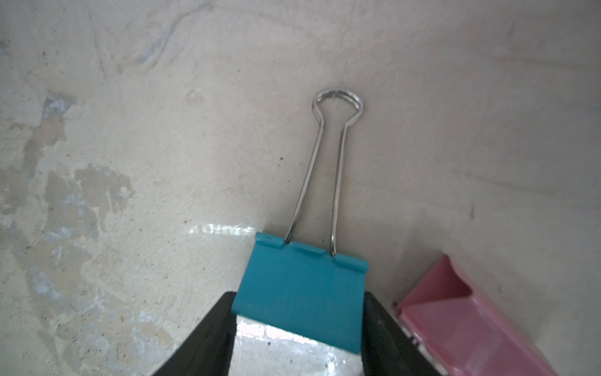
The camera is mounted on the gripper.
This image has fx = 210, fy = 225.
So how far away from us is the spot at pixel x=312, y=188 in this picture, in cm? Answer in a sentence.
The spot at pixel x=312, y=188 appears at a camera distance of 10 centimeters.

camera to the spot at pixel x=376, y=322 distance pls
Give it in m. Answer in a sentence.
Measured from the camera, the spot at pixel x=376, y=322 is 0.08 meters away.

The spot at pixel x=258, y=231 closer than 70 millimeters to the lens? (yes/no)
no

